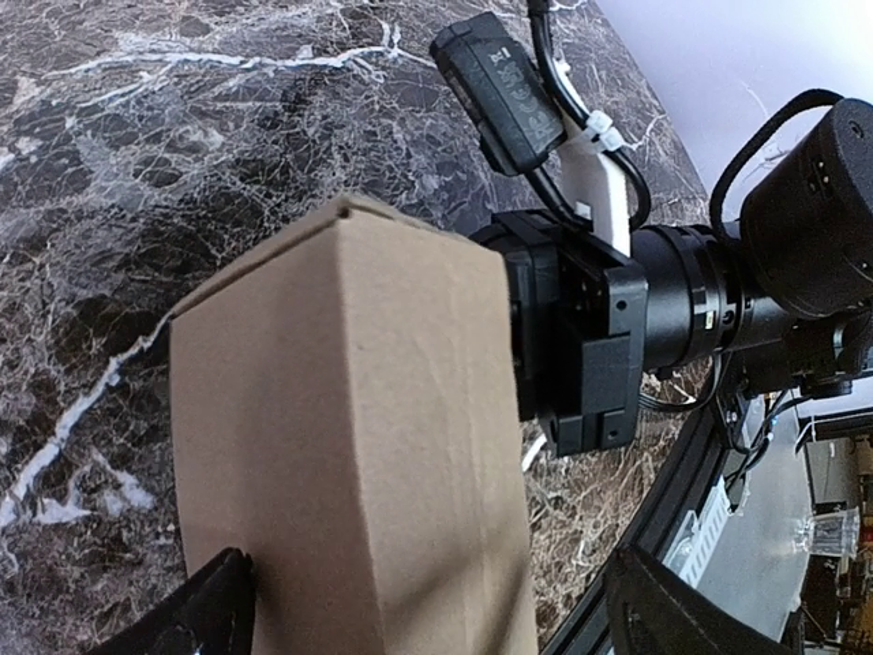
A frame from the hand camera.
Can you see if the cardboard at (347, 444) is left of the fingertips? Answer in JSON. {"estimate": true}
